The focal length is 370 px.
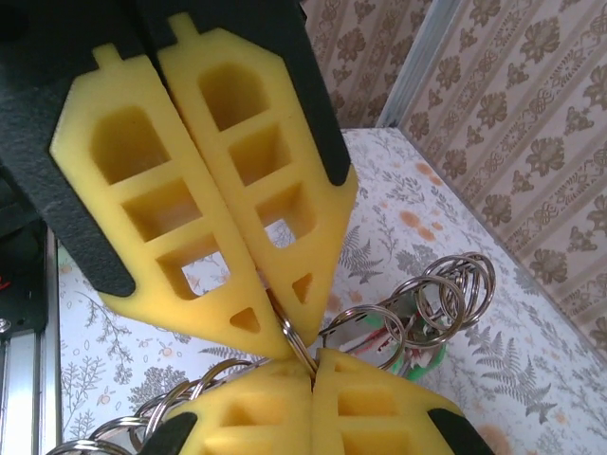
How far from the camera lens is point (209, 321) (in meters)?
0.068

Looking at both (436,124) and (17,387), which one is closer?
(17,387)

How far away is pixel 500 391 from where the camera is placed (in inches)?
19.14

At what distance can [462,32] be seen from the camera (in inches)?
29.68

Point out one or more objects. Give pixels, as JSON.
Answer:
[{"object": "green key tag", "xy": [422, 358]}]

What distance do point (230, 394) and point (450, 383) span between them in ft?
1.588

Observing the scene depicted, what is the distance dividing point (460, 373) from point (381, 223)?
0.268 metres

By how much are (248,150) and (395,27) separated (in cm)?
83.2

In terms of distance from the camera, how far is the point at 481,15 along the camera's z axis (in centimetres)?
71.1

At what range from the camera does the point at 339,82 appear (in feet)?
2.704

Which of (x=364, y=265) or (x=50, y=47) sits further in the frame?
(x=364, y=265)

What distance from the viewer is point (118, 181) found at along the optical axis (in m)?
0.065

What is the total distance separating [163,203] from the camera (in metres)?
0.067

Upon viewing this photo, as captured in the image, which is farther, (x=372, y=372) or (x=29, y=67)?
(x=372, y=372)

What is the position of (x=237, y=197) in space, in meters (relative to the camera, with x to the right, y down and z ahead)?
(-0.012, -0.005, 0.067)

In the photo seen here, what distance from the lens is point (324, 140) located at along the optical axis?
71 mm

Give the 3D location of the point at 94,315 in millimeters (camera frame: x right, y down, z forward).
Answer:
(-241, 100, 417)

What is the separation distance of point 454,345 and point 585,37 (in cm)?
51.4
